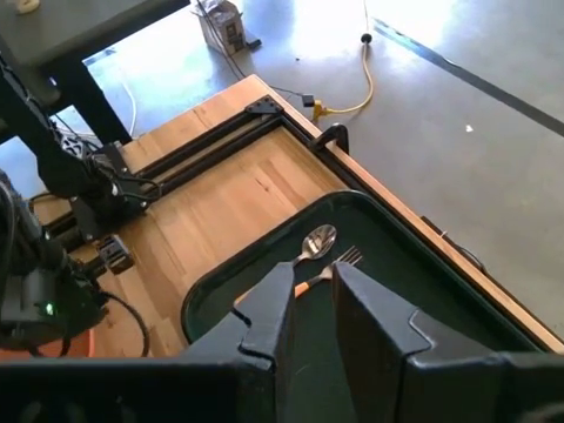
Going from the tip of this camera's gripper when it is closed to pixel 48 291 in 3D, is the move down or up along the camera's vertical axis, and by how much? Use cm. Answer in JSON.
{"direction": "down", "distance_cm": 6.2}

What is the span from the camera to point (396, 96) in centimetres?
201.7

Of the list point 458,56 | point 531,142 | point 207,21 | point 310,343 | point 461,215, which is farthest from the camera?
point 207,21

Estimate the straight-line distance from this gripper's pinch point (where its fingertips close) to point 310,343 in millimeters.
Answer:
447

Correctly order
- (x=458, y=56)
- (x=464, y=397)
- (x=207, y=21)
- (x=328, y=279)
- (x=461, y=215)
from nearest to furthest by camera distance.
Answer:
(x=464, y=397) → (x=328, y=279) → (x=461, y=215) → (x=458, y=56) → (x=207, y=21)

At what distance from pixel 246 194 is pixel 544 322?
1.195 m

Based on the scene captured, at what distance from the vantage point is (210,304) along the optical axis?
57.7 cm

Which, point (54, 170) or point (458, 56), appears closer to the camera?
point (54, 170)

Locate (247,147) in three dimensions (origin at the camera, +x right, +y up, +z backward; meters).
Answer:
(-0.069, 0.127, -0.757)

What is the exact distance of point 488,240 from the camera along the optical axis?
148.1cm

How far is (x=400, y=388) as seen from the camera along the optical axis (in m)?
0.062

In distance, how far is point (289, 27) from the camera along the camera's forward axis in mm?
2539

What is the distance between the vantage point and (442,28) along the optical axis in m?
2.289

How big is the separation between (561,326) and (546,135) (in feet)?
2.959

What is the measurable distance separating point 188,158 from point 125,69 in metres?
2.015

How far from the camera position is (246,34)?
8.136 feet

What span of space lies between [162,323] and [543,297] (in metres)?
1.337

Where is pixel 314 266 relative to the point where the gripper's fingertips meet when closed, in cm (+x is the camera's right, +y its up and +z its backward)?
(3.9, -6.5, -47.7)

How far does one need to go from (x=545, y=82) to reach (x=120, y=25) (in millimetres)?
2015

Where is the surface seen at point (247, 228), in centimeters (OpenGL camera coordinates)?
(-5.9, -2.9, -64.8)

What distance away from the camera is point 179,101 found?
2.147 metres

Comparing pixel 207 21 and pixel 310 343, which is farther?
pixel 207 21

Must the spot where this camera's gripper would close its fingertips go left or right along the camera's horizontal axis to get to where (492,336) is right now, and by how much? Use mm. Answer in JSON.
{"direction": "right", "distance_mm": 263}

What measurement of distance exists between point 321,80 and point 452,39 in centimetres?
81.9

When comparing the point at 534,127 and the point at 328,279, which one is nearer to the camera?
the point at 328,279

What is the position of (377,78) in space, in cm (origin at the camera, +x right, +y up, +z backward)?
(53.6, 74.6, -212.3)

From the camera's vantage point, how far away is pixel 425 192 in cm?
165.3
